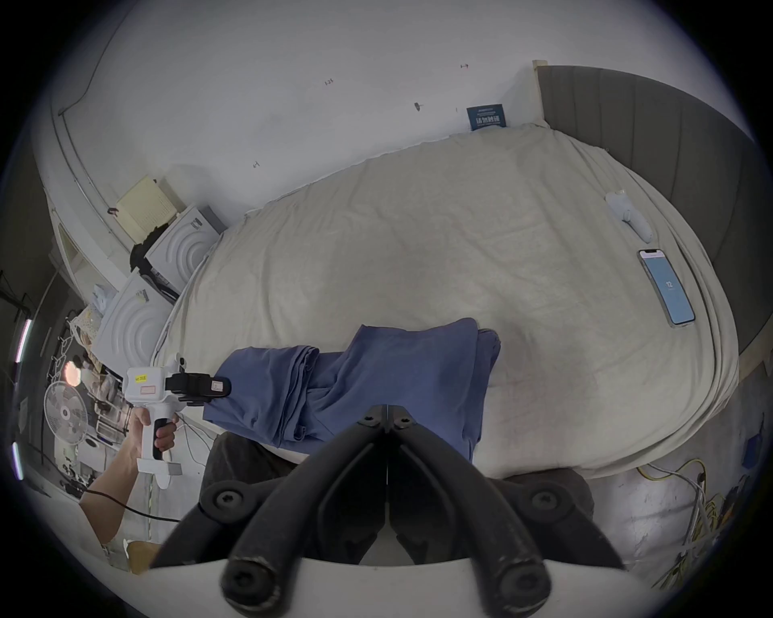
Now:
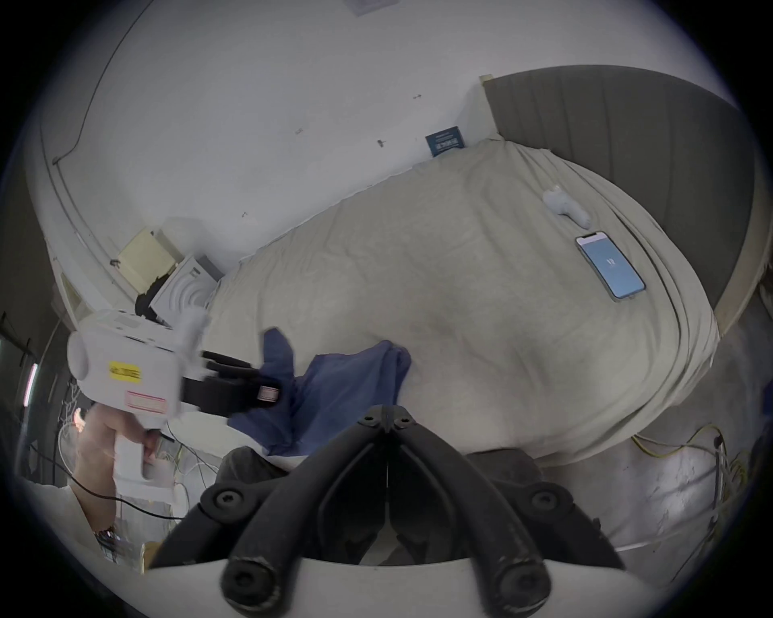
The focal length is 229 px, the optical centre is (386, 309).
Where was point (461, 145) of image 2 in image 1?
[503, 124]
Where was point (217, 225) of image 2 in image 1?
[225, 174]
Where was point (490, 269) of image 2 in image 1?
[557, 263]
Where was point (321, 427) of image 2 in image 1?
hidden
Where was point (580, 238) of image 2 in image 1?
[643, 251]
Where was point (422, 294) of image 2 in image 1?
[479, 277]
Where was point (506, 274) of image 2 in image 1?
[574, 272]
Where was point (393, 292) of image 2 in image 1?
[441, 268]
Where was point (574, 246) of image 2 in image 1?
[637, 258]
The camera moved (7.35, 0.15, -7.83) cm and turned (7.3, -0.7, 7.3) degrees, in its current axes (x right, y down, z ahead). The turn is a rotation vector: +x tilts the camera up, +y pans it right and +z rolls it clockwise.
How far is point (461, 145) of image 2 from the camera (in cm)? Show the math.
In image 1: (503, 124)
Lens distortion: too large to triangulate
Depth ~ 93.8 cm
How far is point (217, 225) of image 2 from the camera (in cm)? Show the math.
In image 1: (225, 174)
Lens distortion: too large to triangulate
Depth ~ 129.1 cm
